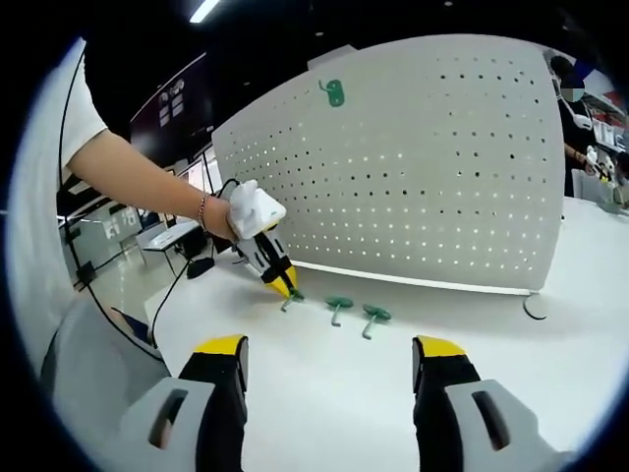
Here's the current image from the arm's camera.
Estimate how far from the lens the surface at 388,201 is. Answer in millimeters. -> 290 millimeters.
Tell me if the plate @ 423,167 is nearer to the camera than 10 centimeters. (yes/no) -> No.
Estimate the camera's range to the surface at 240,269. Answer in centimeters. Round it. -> 51 centimeters.
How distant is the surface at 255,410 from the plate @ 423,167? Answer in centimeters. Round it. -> 36 centimeters.
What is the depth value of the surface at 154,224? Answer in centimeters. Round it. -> 340 centimeters.
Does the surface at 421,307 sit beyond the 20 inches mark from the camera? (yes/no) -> No.
